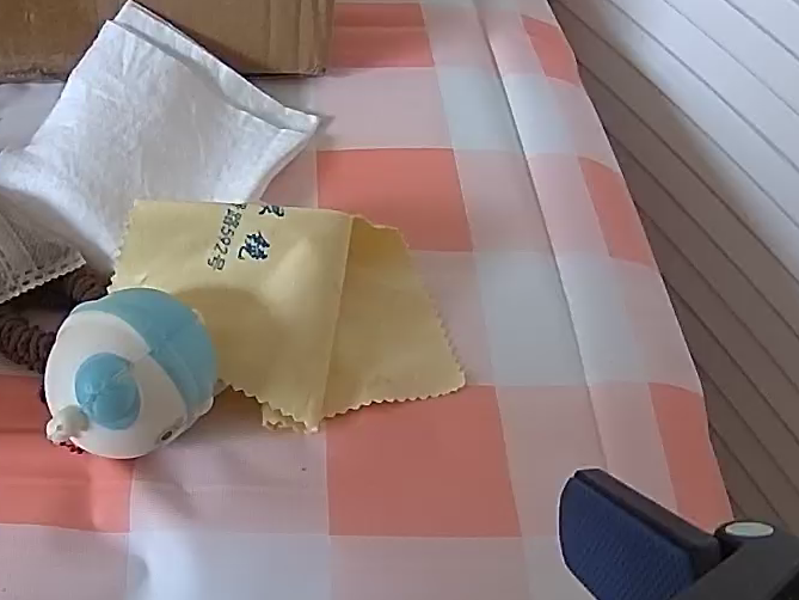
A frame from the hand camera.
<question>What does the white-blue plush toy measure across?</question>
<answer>4.7cm.</answer>
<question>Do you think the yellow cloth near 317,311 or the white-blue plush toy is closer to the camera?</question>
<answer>The white-blue plush toy.</answer>
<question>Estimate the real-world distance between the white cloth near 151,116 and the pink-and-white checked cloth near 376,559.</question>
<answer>18.8cm.</answer>
